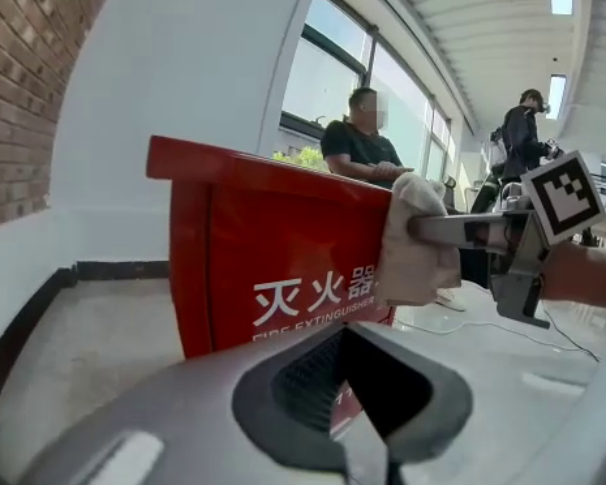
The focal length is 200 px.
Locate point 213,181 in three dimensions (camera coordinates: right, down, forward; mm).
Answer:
(-62, -40, 128)

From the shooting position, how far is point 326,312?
22.1cm

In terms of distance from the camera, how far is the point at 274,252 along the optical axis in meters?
0.16

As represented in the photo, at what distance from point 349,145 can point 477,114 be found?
13.856 ft

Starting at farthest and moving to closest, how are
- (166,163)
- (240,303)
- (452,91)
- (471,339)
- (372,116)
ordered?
(452,91), (372,116), (471,339), (240,303), (166,163)

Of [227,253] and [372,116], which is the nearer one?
[227,253]

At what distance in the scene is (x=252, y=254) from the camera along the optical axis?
153 millimetres

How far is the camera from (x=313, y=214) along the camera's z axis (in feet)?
0.56

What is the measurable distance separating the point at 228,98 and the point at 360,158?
777 mm

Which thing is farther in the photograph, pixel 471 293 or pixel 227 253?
pixel 471 293

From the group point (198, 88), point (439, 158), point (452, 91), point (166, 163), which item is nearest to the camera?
point (166, 163)

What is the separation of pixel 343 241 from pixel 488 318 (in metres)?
1.22

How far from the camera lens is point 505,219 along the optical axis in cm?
11.7

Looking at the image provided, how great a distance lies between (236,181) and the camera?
121 millimetres

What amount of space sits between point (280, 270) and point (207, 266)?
0.193 ft

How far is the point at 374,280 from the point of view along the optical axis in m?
0.25

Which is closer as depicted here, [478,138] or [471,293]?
[471,293]

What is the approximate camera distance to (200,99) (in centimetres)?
81.6

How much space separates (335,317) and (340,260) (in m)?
0.08

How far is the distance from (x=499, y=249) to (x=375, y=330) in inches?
5.93

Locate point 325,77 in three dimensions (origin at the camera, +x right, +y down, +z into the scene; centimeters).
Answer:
(13.7, -144.7, 139.0)

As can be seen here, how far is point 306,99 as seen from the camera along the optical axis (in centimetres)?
139.1

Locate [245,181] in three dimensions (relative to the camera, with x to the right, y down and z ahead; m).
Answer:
(-0.038, -0.038, 0.124)
